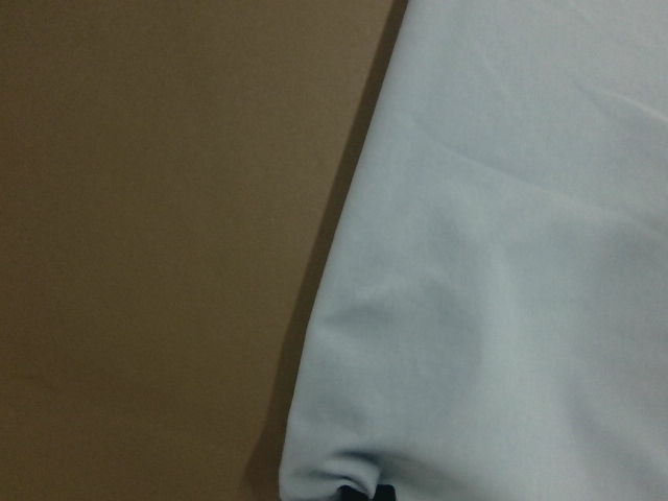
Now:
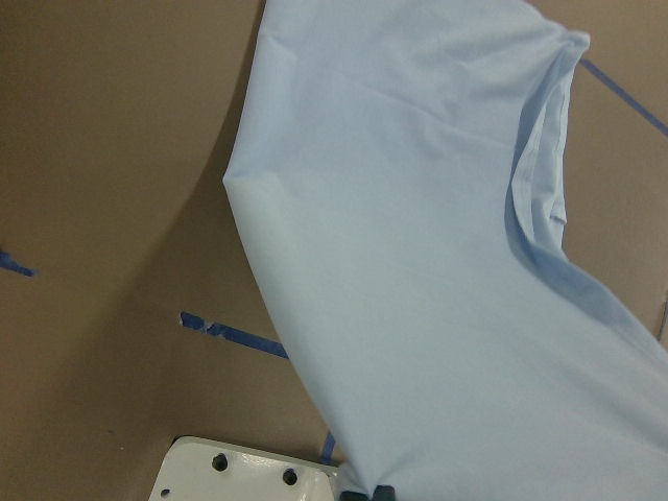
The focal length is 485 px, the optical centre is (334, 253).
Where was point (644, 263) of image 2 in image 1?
out of view
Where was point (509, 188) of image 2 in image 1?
out of view
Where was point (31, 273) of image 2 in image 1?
out of view
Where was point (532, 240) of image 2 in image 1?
out of view
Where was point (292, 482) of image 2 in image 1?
out of view
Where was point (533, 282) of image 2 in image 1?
out of view
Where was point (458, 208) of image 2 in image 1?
out of view
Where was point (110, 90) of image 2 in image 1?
out of view
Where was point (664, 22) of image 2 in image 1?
out of view
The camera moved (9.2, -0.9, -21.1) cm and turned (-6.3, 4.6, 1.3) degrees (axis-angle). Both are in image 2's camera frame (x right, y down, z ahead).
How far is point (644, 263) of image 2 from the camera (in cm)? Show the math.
In image 1: out of view, so can't triangulate
Depth: about 59.5 cm
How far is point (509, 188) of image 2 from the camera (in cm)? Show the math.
In image 1: out of view, so can't triangulate
Depth: about 48.1 cm
